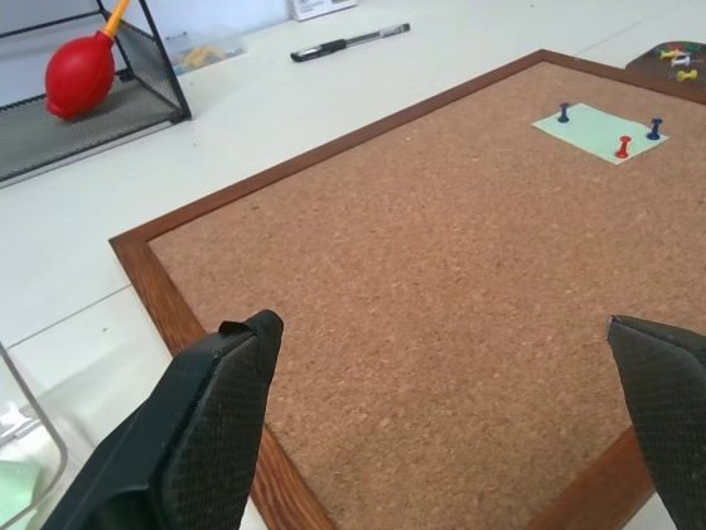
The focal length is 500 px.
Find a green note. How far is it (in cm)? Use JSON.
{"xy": [593, 129], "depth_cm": 33.1}
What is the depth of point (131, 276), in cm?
26.9
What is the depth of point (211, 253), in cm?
27.8
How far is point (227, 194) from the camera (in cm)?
32.1
